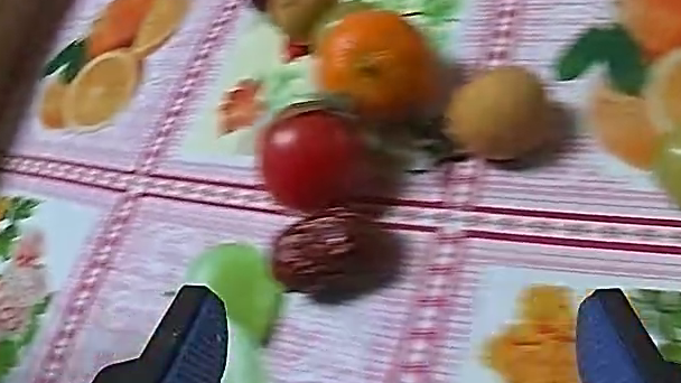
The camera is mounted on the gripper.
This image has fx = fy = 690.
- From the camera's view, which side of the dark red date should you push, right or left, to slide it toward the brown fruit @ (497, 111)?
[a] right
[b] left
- [b] left
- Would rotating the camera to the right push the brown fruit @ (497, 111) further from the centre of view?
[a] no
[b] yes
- [a] no
